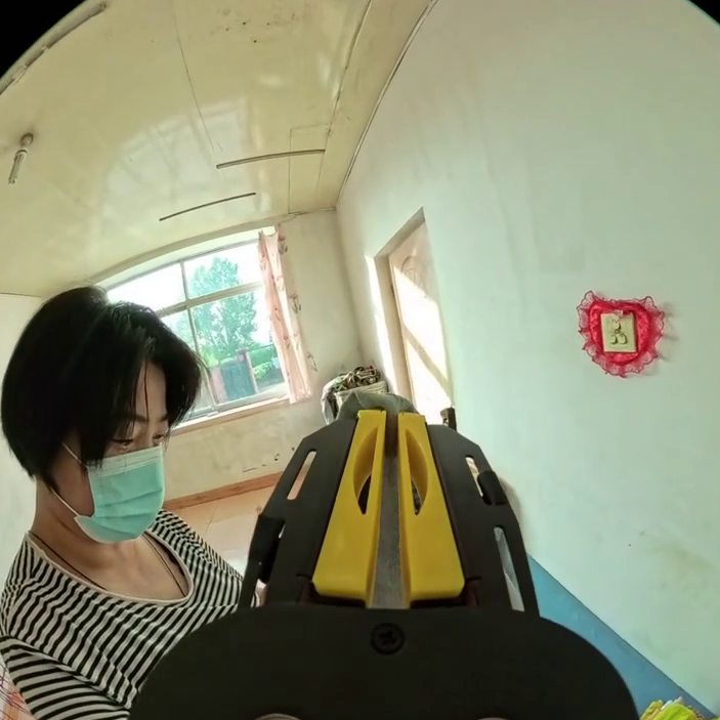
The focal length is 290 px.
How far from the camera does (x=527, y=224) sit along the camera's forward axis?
940 millimetres

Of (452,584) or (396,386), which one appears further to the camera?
(396,386)

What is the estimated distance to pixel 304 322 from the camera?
3872 millimetres

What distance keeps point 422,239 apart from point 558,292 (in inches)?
50.57

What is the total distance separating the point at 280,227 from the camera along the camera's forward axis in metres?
3.718

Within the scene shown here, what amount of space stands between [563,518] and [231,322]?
4.238 metres

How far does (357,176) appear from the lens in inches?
107.98

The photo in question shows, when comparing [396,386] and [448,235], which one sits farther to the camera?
[396,386]

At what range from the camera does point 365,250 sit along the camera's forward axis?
120.82 inches

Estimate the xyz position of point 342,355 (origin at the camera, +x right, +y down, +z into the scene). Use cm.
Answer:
(-24.1, -6.1, 397.1)

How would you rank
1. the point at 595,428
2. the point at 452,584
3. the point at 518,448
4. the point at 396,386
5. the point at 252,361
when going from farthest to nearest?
the point at 252,361
the point at 396,386
the point at 518,448
the point at 595,428
the point at 452,584

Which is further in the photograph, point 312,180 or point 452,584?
point 312,180

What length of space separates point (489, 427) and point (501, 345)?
0.503m

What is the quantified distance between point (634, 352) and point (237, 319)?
4223 millimetres

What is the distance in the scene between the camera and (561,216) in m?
0.779

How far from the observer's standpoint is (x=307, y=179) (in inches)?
117.35

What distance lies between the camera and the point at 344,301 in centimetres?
393.9

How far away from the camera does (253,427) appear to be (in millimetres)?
3865

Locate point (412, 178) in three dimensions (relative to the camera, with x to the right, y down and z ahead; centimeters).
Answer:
(30.8, -120.8, 172.2)

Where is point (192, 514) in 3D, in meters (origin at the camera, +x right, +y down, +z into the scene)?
(-2.557, 2.121, 3.462)

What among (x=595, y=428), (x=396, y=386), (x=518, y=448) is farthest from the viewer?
(x=396, y=386)

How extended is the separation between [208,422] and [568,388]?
418.7 centimetres

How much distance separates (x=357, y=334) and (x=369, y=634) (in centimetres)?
397.0
